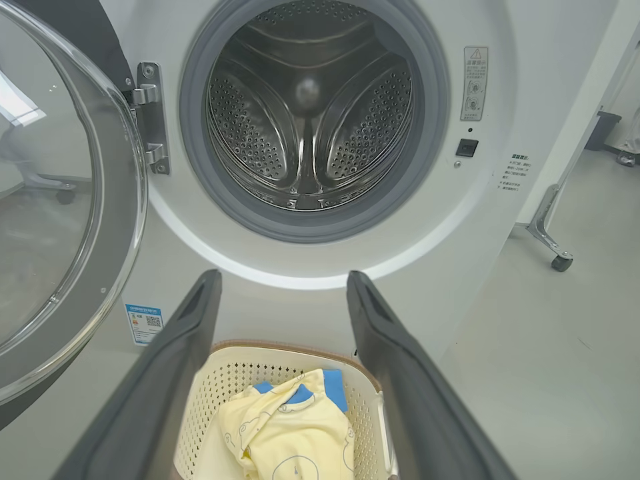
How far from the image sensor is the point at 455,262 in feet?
1.585

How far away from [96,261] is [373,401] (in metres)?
0.397

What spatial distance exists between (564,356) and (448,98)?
2.315ft

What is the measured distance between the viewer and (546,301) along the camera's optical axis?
955 mm

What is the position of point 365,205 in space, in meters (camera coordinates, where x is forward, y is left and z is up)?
(0.454, -0.060, 0.046)

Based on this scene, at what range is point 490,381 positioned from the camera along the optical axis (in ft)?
2.277

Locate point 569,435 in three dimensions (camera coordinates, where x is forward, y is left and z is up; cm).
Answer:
(61.9, -43.9, -34.5)

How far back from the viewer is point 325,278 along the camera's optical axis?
51.5cm

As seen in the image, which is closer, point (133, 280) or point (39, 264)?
point (39, 264)

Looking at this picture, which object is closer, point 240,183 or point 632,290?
point 240,183

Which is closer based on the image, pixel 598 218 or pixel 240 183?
pixel 240 183

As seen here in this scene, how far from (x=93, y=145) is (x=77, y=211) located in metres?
0.064

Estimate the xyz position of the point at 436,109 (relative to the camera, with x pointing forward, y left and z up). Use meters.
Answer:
(0.383, -0.130, 0.148)

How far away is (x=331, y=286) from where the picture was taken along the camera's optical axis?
508 mm

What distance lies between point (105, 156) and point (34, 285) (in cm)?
13.1

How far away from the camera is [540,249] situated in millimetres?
1207

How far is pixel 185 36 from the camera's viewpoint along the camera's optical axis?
1.085 ft

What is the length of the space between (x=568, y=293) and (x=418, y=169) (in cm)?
85.4

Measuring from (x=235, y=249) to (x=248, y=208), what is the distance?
71mm

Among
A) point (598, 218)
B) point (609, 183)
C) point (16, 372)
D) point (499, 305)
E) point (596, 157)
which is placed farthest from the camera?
point (596, 157)

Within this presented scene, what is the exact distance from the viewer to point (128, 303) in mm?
526

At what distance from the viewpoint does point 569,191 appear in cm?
177.5

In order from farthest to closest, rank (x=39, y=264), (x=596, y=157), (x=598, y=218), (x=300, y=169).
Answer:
(x=596, y=157) > (x=598, y=218) > (x=300, y=169) > (x=39, y=264)
